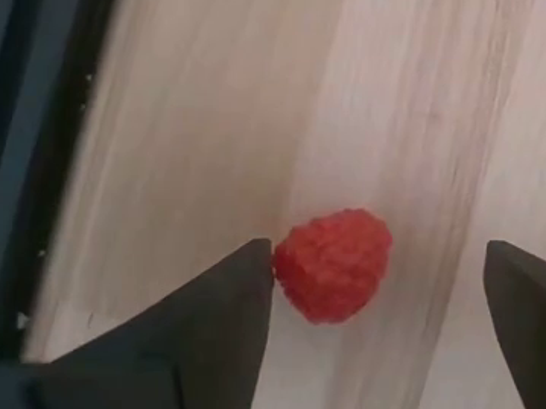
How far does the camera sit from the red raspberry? 108mm
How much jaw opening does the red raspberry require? 28mm
